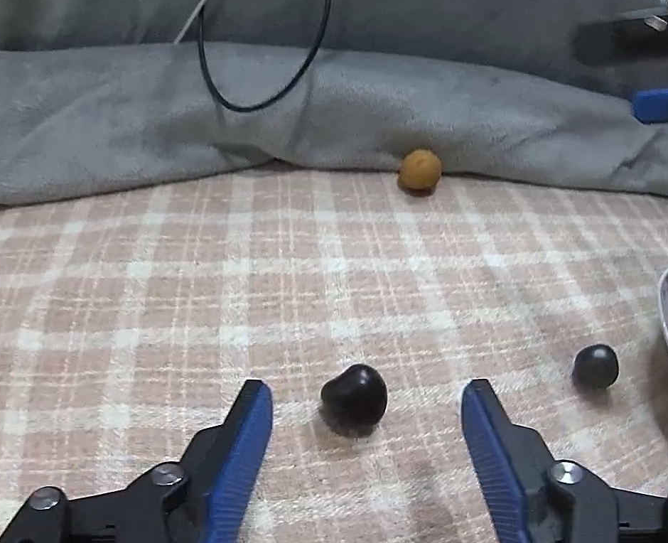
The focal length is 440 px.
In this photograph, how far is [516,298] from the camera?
226mm

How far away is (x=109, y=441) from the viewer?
0.139 m

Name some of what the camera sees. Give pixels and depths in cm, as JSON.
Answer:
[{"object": "checked cloth", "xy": [92, 345], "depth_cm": 16.7}, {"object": "dark plum", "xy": [353, 399], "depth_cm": 15.4}, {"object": "folded grey blanket", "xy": [305, 117], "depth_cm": 25.2}]

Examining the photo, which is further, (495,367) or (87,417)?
(495,367)

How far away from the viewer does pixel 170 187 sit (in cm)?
24.6

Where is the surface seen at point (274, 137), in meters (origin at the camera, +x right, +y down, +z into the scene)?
(-0.036, -0.080, 0.254)

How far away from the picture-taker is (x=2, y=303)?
0.170m

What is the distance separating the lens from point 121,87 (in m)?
0.227

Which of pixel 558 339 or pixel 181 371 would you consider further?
pixel 558 339

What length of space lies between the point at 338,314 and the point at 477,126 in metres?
0.172

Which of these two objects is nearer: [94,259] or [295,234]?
[94,259]

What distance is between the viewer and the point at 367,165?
284mm

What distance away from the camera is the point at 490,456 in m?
0.086

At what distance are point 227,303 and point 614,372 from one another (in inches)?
7.48

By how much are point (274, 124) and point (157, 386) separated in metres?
0.163

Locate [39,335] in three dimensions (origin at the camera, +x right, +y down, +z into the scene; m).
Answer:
(-0.133, 0.028, 0.163)

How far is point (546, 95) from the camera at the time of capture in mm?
304

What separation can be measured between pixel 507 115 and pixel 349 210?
0.145 metres
